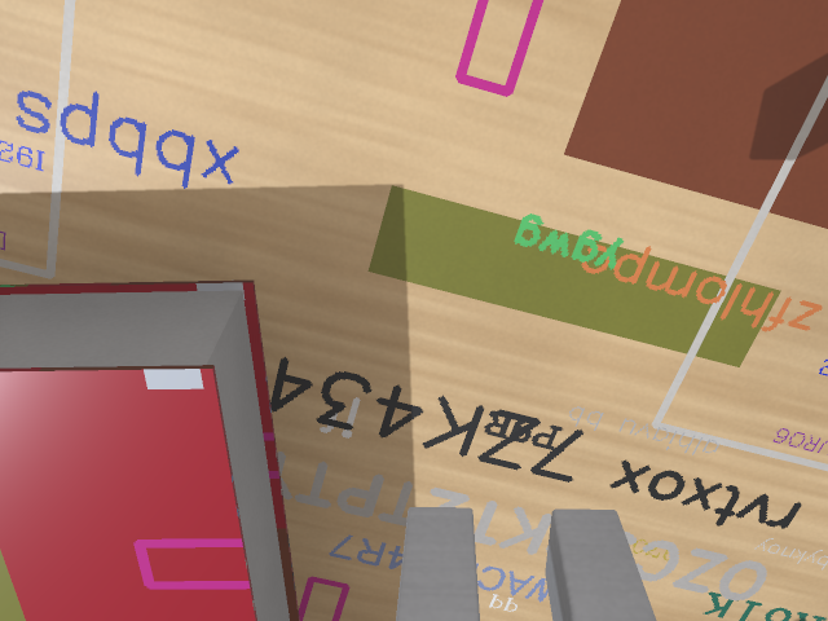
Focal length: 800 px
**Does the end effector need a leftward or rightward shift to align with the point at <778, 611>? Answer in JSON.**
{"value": "right"}

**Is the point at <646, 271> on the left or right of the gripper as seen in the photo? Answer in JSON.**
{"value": "right"}

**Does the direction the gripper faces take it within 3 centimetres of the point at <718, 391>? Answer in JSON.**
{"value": false}

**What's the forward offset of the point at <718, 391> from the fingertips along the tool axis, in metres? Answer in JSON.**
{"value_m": 0.056}

